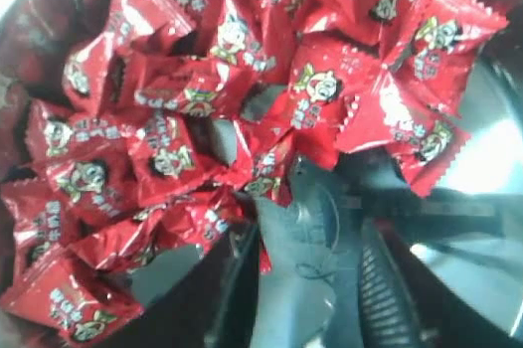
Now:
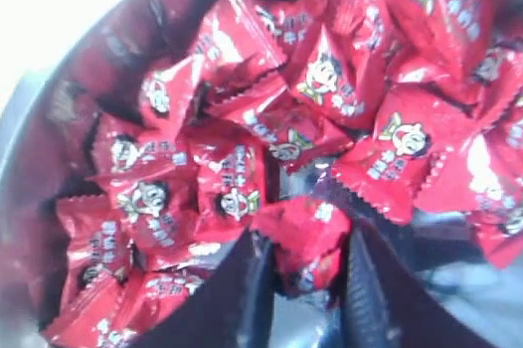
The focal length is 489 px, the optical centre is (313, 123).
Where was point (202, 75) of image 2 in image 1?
[115, 51]
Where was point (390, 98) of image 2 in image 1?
[301, 50]
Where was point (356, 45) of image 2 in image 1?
[262, 3]
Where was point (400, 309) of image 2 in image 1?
on the gripper
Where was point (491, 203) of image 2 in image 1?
[403, 134]
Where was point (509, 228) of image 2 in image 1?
[426, 155]
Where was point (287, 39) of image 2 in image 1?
[196, 6]
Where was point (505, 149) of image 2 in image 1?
[413, 82]
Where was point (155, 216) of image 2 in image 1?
[98, 192]
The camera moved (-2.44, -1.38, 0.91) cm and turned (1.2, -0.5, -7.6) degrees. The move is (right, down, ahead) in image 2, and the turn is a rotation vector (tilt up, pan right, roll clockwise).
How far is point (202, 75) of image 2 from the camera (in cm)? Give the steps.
Same point in image 1: (115, 51)
Lens distortion: small
Without the rotation = (115, 51) rotated by (-1.2, 0.5, 7.6) degrees = (131, 37)
Disparity in x = 131 - 202 = -71 px
Pixels from centre = 131 - 313 = -182 px
Depth = (focal length * move right - pixels from centre * move ahead) / disparity = (489 * (-2.44) - (-182) * 0.91) / (-71) = (-1193.16 - (-165.62)) / (-71) = -1027.54 / (-71) = 14.5 cm
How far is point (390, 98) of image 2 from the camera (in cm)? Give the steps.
Same point in image 1: (301, 50)
Lens distortion: small
Without the rotation = (301, 50) rotated by (-1.2, 0.5, 7.6) degrees = (314, 60)
Disparity in x = 314 - 390 = -76 px
Pixels from centre = 314 - 313 = 1 px
Depth = (focal length * move right - pixels from centre * move ahead) / disparity = (489 * (-2.44) - 1 * 0.91) / (-76) = (-1193.16 - 0.91) / (-76) = -1194.07 / (-76) = 15.7 cm
